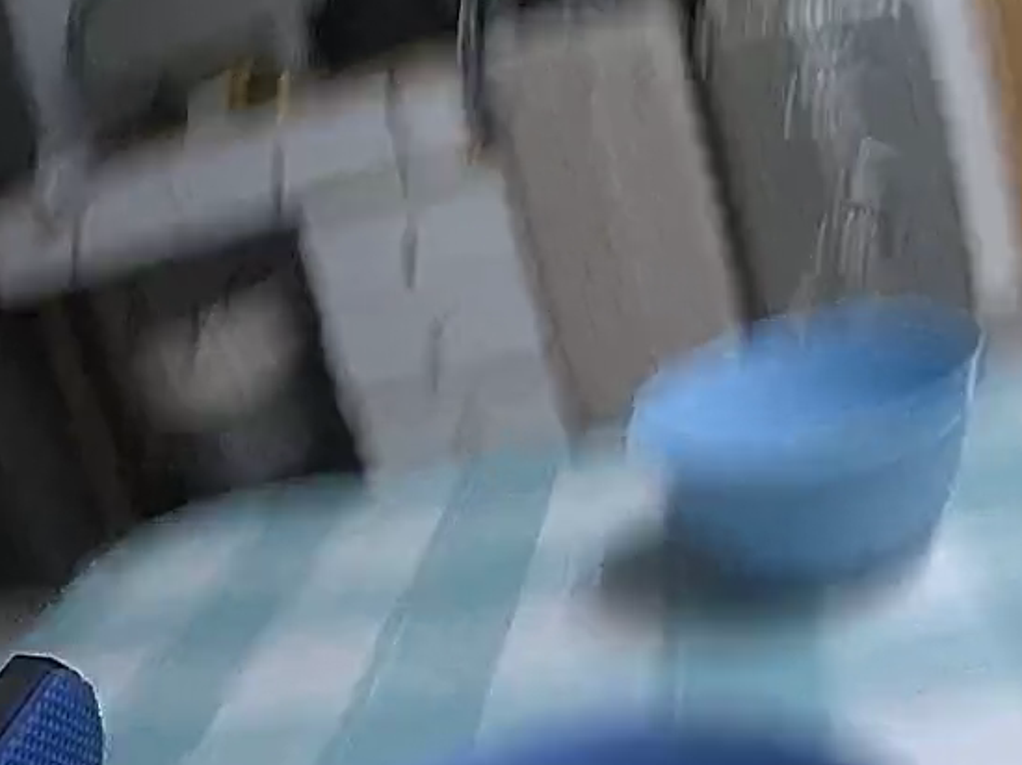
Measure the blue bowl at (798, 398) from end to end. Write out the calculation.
Physical size ≈ 13.2 cm
Endpoints: (667, 485), (967, 413)
Size in pixels = √((967 - 667)² + (485 - 413)²) = 309 px
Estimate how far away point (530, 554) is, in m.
0.633
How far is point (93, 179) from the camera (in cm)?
174.6
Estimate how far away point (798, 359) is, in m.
0.596
